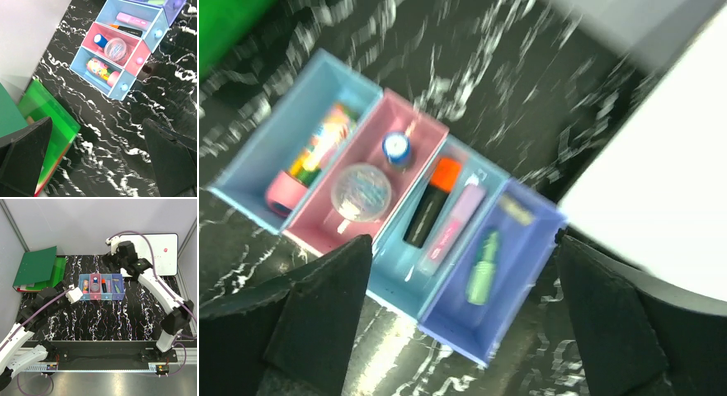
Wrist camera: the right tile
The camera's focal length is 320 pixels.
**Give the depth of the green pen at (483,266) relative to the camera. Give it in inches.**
Around 14.4 in.

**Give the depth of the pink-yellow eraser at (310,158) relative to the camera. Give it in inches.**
Around 13.0 in.

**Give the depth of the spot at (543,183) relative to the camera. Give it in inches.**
Around 15.9 in.

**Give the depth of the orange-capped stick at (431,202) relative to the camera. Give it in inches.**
Around 14.4 in.

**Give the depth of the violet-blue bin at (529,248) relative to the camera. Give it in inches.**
Around 14.4 in.

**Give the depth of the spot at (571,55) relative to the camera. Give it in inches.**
Around 16.7 in.

